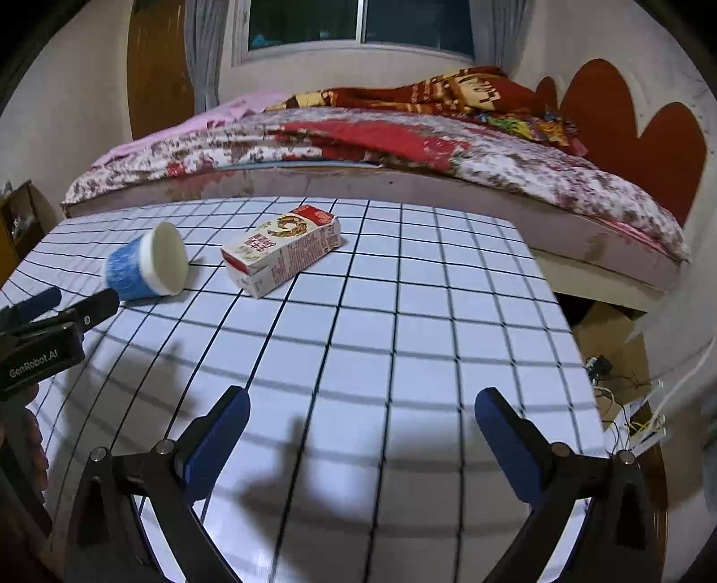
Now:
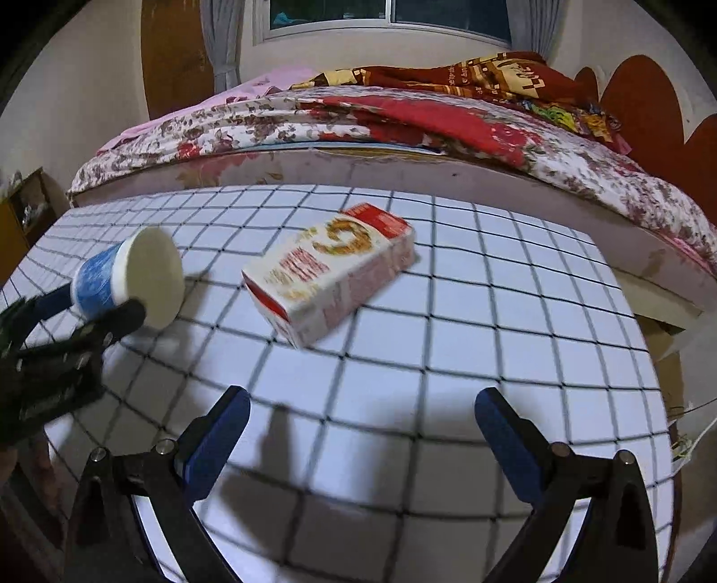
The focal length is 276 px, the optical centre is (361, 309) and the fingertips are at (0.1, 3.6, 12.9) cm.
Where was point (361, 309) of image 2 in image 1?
[300, 274]
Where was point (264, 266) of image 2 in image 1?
[235, 244]
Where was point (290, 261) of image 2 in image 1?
[252, 241]
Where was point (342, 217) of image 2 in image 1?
[289, 214]
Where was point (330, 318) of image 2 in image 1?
[276, 276]
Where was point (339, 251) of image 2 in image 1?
[284, 234]
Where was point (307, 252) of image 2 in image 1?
[263, 236]
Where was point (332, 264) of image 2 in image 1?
[278, 241]
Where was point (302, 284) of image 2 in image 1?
[258, 253]
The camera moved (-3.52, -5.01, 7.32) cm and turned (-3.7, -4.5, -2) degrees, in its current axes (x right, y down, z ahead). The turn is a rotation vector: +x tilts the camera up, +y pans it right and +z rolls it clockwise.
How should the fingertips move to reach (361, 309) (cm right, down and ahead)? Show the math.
Match in image 1: (300, 274)
Lens distortion: small
With the camera's turn undone = (300, 274) rotated by (3.7, 4.5, 2) degrees = (323, 255)
Parallax in y = 255 - 309 = -54 px
Pixels from centre = 255 - 309 = -54 px
Depth = (focal length * move down - pixels from centre * move ahead) / parallax = (276 * (-5.01) - (-54) * 7.32) / (-54) = (-1382.76 - (-395.28)) / (-54) = -987.48 / (-54) = 18.3 cm
Right of the camera = (x - centre x) * depth / focal length = (361 - 361) * 18.3 / 276 = 0.0 cm
Down from the camera = (y - centre y) * depth / focal length = (309 - 309) * 18.3 / 276 = 0.0 cm
From the fingertips = (right, down, depth) - fingertips = (0.0, 0.0, 18.3) - (0.1, 3.6, 12.9) = (-0.1, -3.6, 5.4) cm
If I closed now, would that point be between the fingertips? no
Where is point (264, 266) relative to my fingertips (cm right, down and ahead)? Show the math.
Match in image 1: (235, 244)
Lens distortion: too large to triangulate
Depth by eye ≈ 15.1 cm
Right of the camera ≈ -5.6 cm
Down from the camera ≈ -2.5 cm
From the fingertips = (right, down, depth) - fingertips = (-5.6, -2.5, 15.1) - (0.1, 3.6, 12.9) = (-5.7, -6.1, 2.2) cm
If I closed now, would that point be between the fingertips? no
